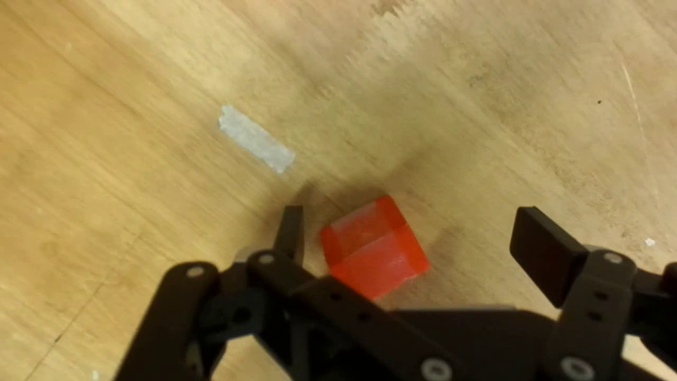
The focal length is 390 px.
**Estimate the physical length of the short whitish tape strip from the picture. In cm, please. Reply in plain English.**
3.9 cm end to end.

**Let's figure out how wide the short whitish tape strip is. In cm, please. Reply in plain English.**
Just about 1.3 cm.

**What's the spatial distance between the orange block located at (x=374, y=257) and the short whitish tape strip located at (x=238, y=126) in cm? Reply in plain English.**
It's about 9.0 cm.

